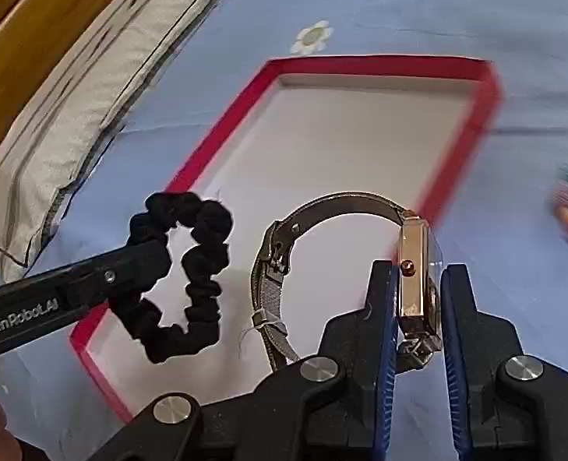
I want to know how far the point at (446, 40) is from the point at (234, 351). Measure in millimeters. 258 mm
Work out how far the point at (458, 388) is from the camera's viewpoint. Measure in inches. 3 in
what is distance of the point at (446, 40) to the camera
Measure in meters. 0.31 m
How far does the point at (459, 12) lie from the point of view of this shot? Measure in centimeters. 32 cm
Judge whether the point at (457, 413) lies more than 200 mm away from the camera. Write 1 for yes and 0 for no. 0
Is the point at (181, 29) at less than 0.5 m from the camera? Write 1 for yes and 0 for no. 0
